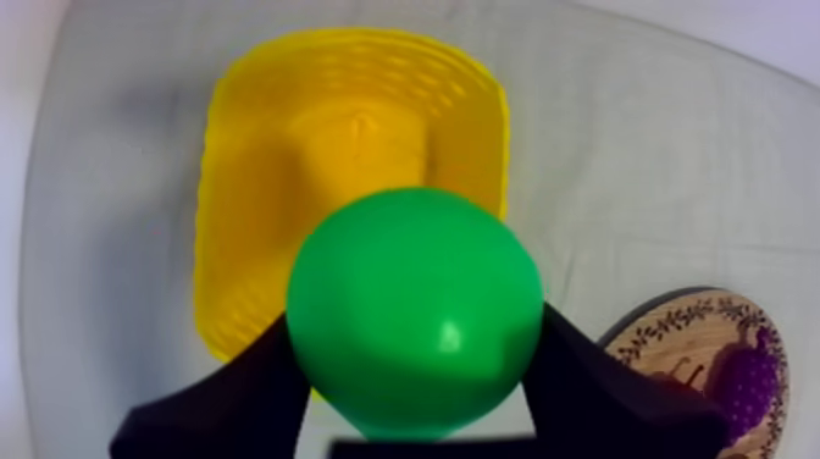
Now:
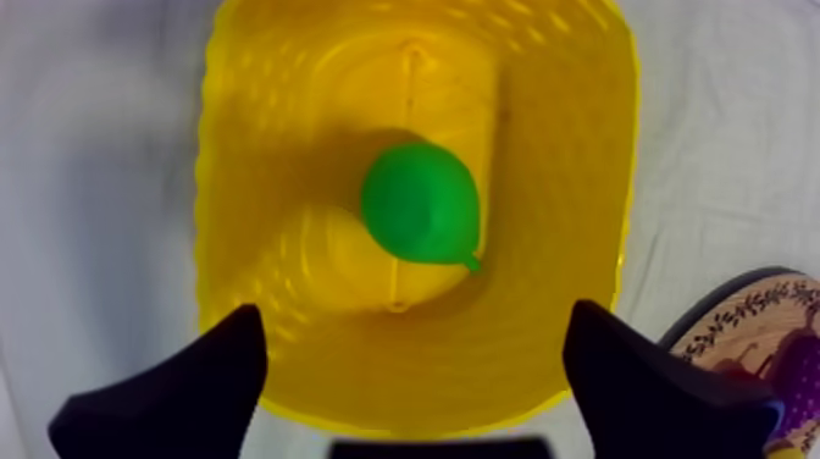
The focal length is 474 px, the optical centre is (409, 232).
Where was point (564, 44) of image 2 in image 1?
[463, 105]
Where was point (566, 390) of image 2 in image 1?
hidden
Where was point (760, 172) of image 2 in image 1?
[674, 202]
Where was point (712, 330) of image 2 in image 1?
[635, 343]
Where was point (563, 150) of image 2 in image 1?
[467, 186]
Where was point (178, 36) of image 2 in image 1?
[188, 105]
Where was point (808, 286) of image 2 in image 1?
[735, 302]
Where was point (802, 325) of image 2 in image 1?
[735, 339]
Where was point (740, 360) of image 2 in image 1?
[673, 373]
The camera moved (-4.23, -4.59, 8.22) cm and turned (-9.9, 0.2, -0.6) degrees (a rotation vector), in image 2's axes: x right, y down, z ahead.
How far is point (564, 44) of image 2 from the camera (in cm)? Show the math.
In image 1: (463, 105)
Lens distortion: too large to triangulate
Depth ~ 22.3 cm
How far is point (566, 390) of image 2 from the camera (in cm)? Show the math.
In image 1: hidden, so can't triangulate
Depth ~ 20.0 cm
